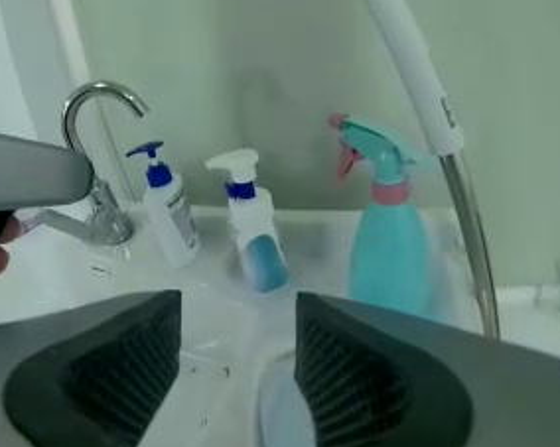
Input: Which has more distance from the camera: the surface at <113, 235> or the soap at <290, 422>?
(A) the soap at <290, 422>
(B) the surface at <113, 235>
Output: (B)
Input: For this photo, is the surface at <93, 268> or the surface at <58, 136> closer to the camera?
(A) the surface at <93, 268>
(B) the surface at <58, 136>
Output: (A)
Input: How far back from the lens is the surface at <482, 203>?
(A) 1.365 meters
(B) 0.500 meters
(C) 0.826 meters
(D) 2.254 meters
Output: (B)
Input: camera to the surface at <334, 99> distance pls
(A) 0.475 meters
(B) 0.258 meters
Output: (A)
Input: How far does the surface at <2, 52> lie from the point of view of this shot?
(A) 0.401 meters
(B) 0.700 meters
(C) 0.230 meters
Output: (A)
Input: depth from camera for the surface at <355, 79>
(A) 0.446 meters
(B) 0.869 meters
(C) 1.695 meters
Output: (A)
